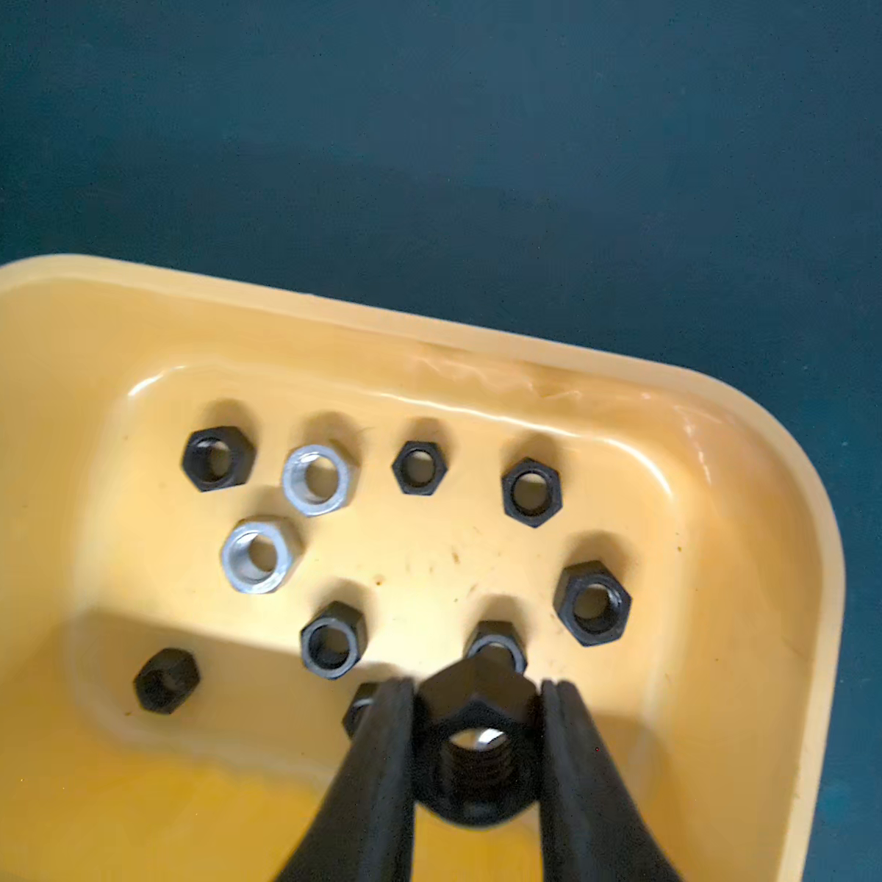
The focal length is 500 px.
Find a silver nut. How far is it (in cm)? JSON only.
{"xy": [253, 577], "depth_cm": 18.2}
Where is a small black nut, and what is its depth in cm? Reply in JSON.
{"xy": [165, 684], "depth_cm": 18.1}
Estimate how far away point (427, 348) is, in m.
0.135
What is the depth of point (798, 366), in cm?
19.0
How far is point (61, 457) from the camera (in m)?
0.167
